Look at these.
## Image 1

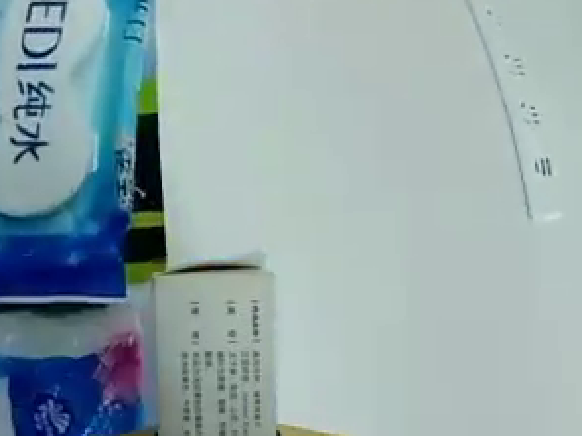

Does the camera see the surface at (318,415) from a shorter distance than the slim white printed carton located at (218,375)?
no

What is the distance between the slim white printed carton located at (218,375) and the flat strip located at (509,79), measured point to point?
I get 0.311 m.

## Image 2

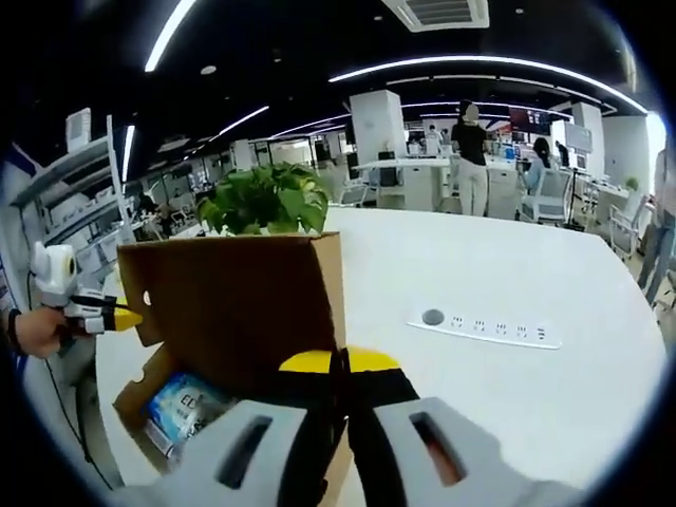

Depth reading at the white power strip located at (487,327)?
The white power strip located at (487,327) sits about 0.291 m away.

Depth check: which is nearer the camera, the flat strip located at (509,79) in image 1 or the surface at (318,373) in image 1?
Pretty sure it's the surface at (318,373) in image 1.

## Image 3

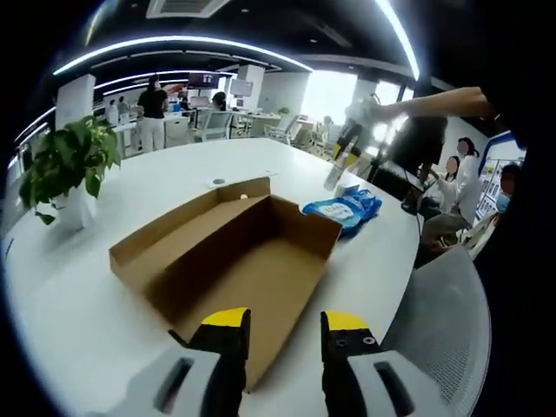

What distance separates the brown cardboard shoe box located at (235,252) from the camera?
Close to 0.319 m.

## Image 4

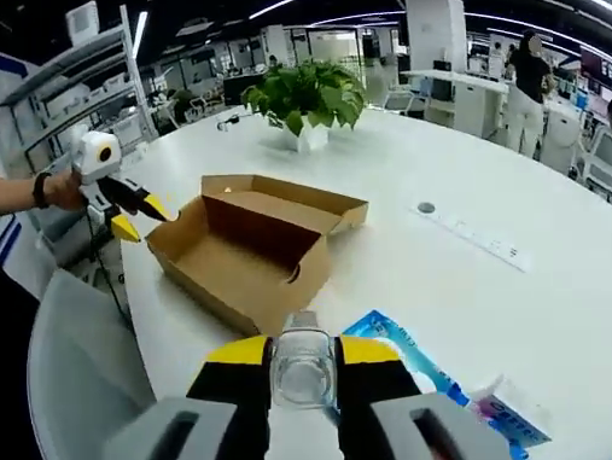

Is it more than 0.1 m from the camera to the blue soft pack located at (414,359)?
yes

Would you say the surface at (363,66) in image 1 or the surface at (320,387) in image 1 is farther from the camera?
I'd go with the surface at (363,66) in image 1.

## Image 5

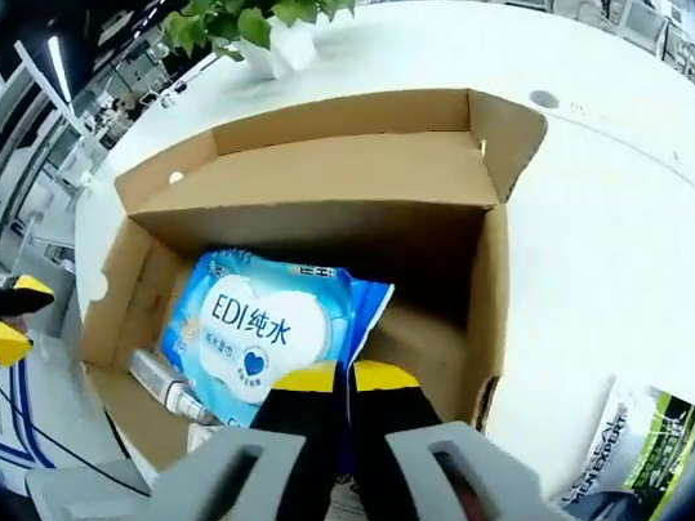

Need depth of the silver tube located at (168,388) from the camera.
Depth: 0.165 m.

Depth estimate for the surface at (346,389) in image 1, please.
Estimated at 0.201 m.

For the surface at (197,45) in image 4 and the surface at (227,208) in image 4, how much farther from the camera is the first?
3.930 m farther.

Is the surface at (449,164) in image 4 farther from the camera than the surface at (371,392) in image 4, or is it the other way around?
The surface at (449,164) in image 4.

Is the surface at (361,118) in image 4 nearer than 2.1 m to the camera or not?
yes

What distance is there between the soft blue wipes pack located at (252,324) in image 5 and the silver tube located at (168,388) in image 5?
0.109 m

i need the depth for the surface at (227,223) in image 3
The surface at (227,223) in image 3 sits about 0.275 m away.

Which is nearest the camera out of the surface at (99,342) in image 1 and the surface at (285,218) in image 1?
The surface at (99,342) in image 1 sits closer.

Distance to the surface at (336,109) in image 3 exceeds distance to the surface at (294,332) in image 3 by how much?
3.384 m, approximately.

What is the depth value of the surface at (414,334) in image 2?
0.323 m.

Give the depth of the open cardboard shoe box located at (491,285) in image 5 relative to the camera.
The open cardboard shoe box located at (491,285) in image 5 sits about 0.078 m away.

